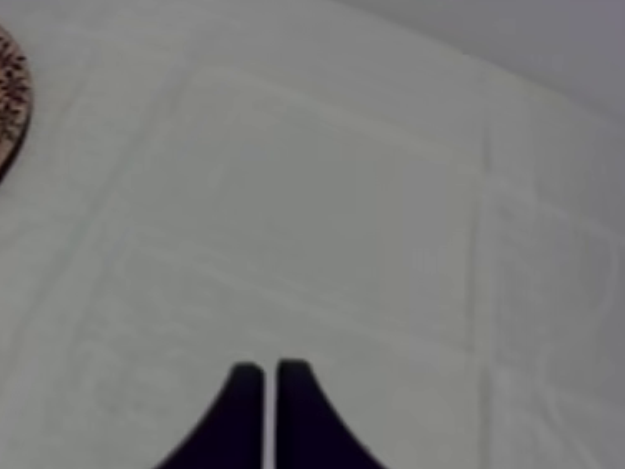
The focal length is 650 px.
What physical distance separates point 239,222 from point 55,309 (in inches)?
4.67

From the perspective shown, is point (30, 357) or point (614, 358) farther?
point (614, 358)

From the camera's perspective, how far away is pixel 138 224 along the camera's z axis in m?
0.348

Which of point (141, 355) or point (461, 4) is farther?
point (461, 4)

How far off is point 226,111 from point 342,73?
12.2 centimetres

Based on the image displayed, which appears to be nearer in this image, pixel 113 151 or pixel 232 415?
pixel 232 415

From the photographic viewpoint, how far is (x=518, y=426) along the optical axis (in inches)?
12.69

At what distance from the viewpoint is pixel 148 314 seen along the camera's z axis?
1.014 feet

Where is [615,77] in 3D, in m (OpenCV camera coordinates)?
(0.313, -0.165, 0.600)

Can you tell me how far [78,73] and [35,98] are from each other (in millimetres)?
43

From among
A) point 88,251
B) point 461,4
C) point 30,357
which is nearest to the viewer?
point 30,357

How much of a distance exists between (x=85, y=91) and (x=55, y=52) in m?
0.057

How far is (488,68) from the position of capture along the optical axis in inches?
23.68

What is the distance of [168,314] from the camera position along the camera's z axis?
31.3 centimetres

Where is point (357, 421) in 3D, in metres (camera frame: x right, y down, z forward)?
(0.022, 0.089, 0.299)

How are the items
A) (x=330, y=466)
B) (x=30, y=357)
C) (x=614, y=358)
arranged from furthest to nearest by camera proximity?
(x=614, y=358) > (x=30, y=357) > (x=330, y=466)

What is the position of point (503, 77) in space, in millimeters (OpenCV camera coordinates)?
(186, -155, 599)

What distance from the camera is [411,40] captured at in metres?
0.593

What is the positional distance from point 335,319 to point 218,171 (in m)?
0.122

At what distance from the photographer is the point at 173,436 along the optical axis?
267mm

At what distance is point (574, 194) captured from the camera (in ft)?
1.629

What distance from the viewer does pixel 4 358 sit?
0.881ft

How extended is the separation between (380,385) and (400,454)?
3.9 cm
